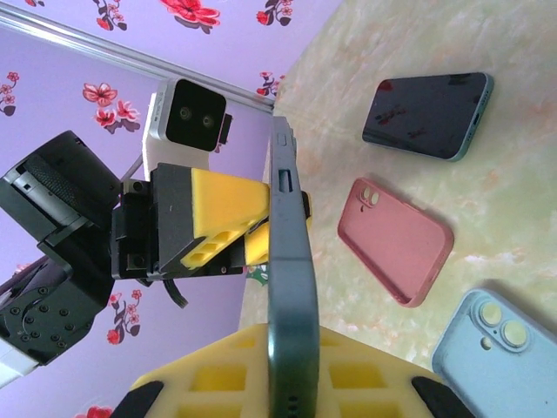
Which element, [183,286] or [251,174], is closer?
[183,286]

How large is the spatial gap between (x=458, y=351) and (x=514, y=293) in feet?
0.183

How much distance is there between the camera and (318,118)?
21.53 inches

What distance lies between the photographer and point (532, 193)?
0.211 meters

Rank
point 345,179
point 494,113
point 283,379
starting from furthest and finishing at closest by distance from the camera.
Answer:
point 345,179 > point 494,113 > point 283,379

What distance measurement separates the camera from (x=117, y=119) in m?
0.768

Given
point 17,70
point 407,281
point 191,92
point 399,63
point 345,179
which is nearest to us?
point 191,92

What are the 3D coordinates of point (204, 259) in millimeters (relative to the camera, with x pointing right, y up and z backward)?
(-42, -27, -184)

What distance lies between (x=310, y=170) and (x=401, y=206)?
0.236 m

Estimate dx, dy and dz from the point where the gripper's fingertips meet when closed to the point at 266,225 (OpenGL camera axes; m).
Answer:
(-0.011, 0.026, -0.118)

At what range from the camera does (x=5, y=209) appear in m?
0.235

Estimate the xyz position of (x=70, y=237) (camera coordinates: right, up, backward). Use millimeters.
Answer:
(-161, -21, -256)

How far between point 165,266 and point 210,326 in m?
0.648

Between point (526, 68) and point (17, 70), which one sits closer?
point (526, 68)

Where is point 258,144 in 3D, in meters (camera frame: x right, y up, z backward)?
(-0.058, 0.169, -0.892)

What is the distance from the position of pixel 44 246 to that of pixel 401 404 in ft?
0.878

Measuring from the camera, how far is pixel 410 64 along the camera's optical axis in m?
0.355

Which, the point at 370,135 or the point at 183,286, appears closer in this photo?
the point at 370,135

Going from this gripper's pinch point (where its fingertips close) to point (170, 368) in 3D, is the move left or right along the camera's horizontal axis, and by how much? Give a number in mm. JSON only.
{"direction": "left", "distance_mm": 24}

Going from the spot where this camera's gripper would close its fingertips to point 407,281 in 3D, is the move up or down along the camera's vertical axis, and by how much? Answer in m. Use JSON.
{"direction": "down", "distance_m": 0.025}

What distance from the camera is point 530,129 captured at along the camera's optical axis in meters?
0.221

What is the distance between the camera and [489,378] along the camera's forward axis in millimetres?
207

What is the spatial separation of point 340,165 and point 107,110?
59.2 centimetres

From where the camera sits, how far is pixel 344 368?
0.070m

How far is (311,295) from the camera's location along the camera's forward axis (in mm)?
59

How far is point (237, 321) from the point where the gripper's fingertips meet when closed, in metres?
0.744

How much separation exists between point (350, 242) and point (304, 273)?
0.327 m
